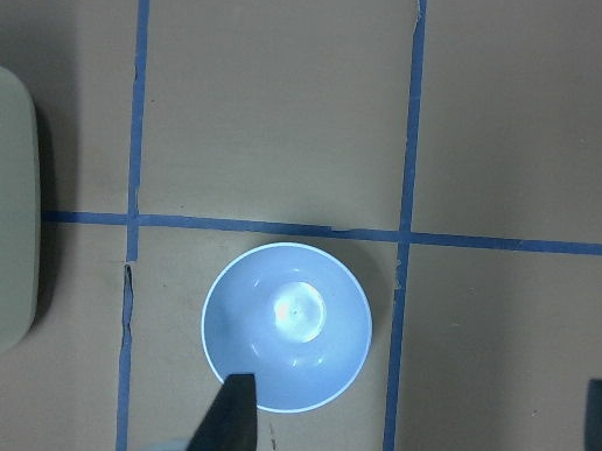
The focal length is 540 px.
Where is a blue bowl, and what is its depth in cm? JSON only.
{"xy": [286, 316], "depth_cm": 47.8}
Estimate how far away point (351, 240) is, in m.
0.481
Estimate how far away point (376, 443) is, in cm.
48.9
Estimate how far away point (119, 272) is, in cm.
48.8
